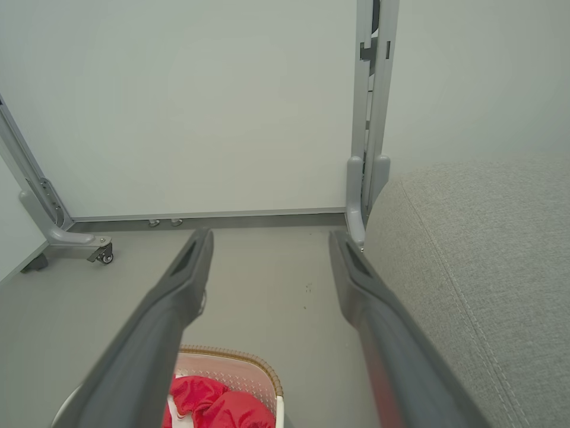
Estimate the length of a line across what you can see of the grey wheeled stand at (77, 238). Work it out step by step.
Actual span ≈ 28.4 cm
Endpoints: (26, 209), (112, 259)
Span in pixels = √((112 − 26)² + (259 − 209)²) = 99 px
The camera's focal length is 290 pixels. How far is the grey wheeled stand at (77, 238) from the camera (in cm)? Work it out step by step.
Depth = focal length × actual span / span in pixels = 290 × 28.4 / 99 = 83.2 cm
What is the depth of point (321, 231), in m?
0.897
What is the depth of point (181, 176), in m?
0.870
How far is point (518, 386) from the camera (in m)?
0.202
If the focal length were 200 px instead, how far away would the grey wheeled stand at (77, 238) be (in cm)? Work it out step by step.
Depth = focal length × actual span / span in pixels = 200 × 28.4 / 99 = 57.4 cm
